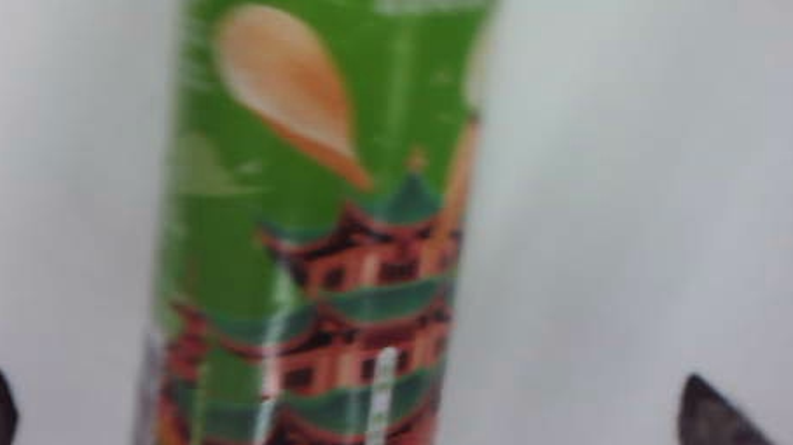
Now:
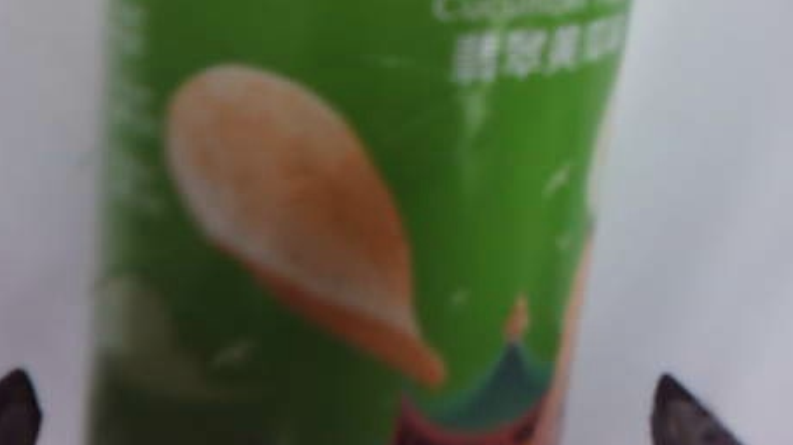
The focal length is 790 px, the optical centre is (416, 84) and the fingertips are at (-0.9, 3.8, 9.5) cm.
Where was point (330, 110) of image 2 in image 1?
[306, 28]
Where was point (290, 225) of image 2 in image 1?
[283, 92]
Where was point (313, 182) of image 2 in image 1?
[296, 68]
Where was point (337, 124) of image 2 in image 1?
[310, 36]
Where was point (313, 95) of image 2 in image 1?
[296, 19]
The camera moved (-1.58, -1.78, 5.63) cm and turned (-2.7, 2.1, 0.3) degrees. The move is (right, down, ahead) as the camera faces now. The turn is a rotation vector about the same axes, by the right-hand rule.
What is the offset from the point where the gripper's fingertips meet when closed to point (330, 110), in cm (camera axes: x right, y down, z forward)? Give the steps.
In image 1: (306, 28)
Lens distortion: small
With the camera's turn undone = (306, 28) rotated by (2.7, -2.1, -0.3) degrees = (275, -9)
Parallax in y = -9 - 110 = -119 px
Pixels from centre = -9 - 84 = -93 px
Depth = (focal length * move down - pixels from centre * move ahead) / parallax = (790 * (-1.78) - (-93) * 5.63) / (-119) = (-1406.2 - (-523.59)) / (-119) = -882.61 / (-119) = 7.4 cm
Right of the camera = (x - centre x) * depth / focal length = (330 - 416) * 7.4 / 790 = -0.8 cm
Down from the camera = (y - centre y) * depth / focal length = (110 - 84) * 7.4 / 790 = 0.2 cm
From the fingertips = (right, down, depth) - fingertips = (-0.8, 0.2, 7.4) - (-0.9, 3.8, 9.5) = (0.1, -3.6, -2.1) cm
Would closing now pinch that exact spot? no
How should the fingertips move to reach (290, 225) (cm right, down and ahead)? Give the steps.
In image 1: (283, 92)
Lens distortion: small
With the camera's turn undone = (283, 92) rotated by (2.7, -2.1, -0.3) degrees = (253, 55)
Parallax in y = 55 - 225 = -170 px
Pixels from centre = 55 - 84 = -29 px
Depth = (focal length * move down - pixels from centre * move ahead) / parallax = (790 * (-1.78) - (-29) * 5.63) / (-170) = (-1406.2 - (-163.27)) / (-170) = -1242.93 / (-170) = 7.3 cm
Right of the camera = (x - centre x) * depth / focal length = (290 - 416) * 7.3 / 790 = -1.2 cm
Down from the camera = (y - centre y) * depth / focal length = (225 - 84) * 7.3 / 790 = 1.3 cm
From the fingertips = (right, down, depth) - fingertips = (-1.2, 1.3, 7.3) - (-0.9, 3.8, 9.5) = (-0.3, -2.5, -2.2) cm
Would closing now pinch that exact spot? no
